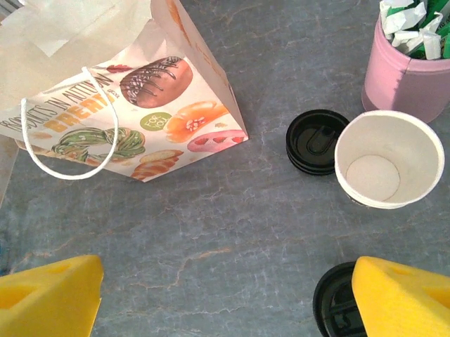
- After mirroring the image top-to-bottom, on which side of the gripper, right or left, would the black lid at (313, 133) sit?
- right
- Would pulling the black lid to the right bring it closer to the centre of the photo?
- no
